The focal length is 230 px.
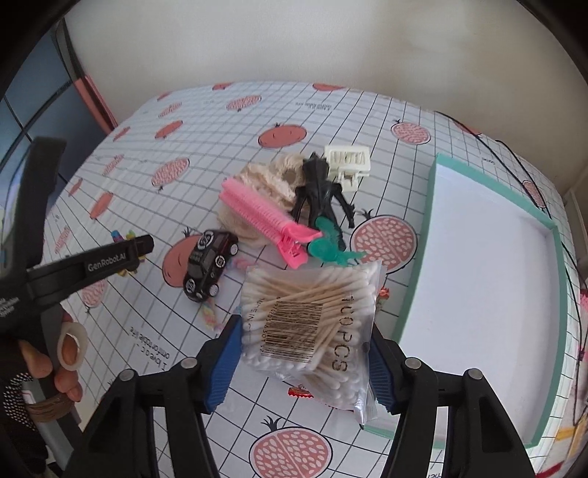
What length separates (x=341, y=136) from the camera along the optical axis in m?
0.27

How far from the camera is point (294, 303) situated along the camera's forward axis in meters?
0.11

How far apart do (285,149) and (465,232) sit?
0.25 metres

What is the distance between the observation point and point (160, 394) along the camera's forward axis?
5.7cm

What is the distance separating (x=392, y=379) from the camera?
66mm

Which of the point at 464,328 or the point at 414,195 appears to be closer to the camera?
the point at 464,328

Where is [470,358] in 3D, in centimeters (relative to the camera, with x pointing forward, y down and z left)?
(14.1, 9.7, -16.3)

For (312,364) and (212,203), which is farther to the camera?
(212,203)

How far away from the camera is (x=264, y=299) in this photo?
4.41 inches

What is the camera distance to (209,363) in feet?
0.24

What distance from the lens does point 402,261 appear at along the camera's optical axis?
192 mm

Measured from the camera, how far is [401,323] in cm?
16.1

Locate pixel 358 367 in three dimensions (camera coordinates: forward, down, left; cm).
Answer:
(9.2, 5.4, -3.0)

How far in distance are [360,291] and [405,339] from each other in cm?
9.8

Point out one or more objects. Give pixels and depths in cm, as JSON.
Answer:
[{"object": "teal-rimmed white tray", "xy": [485, 276], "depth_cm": 17.0}]

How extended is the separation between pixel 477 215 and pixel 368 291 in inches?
8.33

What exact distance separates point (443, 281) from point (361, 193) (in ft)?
0.42

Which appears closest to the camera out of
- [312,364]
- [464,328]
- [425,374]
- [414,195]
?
[425,374]
